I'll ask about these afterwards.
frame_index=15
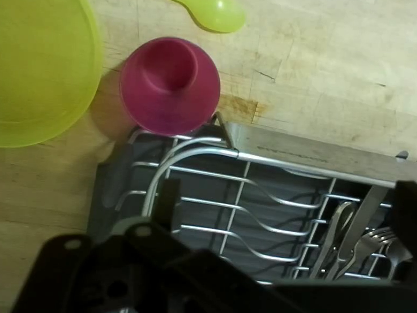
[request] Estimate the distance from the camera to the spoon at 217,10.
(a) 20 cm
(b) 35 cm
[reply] b
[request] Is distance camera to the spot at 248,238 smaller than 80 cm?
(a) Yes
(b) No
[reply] a
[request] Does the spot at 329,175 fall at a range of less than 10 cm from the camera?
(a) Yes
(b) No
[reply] b
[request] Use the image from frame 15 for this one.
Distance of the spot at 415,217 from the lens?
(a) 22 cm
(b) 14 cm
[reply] b
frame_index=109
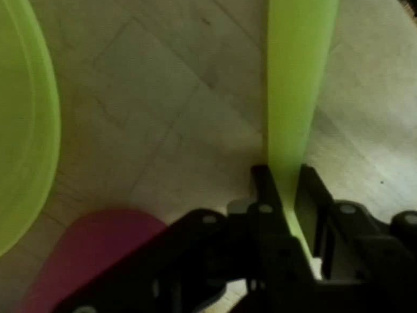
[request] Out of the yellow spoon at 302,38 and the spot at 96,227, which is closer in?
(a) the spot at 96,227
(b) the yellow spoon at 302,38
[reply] b
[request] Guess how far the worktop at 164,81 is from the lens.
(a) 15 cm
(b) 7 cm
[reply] a
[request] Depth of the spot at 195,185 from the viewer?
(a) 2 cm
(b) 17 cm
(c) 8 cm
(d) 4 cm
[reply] b
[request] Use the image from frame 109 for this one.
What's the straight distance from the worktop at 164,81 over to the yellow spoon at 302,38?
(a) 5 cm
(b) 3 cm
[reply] a
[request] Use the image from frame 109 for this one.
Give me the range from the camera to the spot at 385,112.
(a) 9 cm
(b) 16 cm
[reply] b
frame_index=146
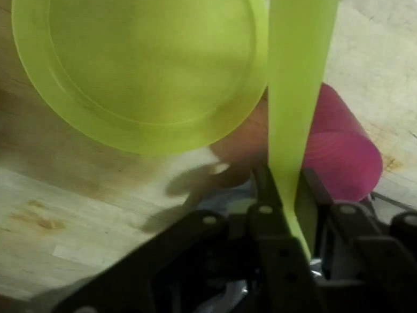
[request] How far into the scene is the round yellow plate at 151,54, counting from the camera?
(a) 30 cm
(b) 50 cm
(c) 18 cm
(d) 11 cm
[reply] a
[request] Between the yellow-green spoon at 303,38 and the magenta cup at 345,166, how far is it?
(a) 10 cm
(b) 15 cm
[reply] b
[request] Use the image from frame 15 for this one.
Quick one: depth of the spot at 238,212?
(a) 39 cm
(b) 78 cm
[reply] a
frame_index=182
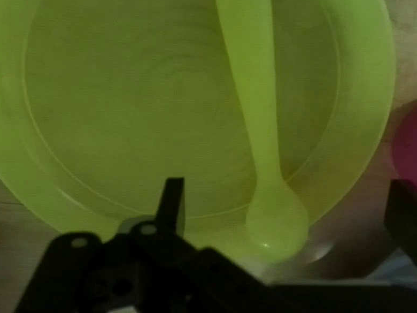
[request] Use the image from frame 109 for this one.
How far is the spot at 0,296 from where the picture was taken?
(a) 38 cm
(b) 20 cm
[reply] b
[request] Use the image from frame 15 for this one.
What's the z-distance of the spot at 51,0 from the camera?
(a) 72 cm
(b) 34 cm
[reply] b
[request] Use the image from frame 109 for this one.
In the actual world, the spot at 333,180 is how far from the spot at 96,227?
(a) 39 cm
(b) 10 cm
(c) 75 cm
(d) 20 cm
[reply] b
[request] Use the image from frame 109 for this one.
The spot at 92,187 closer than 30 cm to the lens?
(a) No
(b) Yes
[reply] b
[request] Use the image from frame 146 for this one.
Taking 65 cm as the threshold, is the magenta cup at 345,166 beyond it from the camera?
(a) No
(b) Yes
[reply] a
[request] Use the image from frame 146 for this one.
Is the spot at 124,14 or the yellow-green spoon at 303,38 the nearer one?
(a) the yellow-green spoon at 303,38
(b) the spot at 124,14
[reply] a
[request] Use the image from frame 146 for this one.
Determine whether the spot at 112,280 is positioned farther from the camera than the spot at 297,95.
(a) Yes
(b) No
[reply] b
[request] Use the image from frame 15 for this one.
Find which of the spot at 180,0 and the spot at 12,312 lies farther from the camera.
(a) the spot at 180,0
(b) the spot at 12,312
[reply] a
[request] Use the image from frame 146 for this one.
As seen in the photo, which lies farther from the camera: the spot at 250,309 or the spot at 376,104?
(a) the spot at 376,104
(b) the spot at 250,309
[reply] a
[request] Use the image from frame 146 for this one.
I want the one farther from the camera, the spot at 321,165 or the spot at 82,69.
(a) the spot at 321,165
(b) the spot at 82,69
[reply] b
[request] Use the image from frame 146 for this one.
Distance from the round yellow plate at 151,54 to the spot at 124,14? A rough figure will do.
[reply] 4 cm
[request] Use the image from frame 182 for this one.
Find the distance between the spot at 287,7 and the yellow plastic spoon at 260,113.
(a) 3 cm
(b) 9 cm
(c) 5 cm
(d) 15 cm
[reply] c
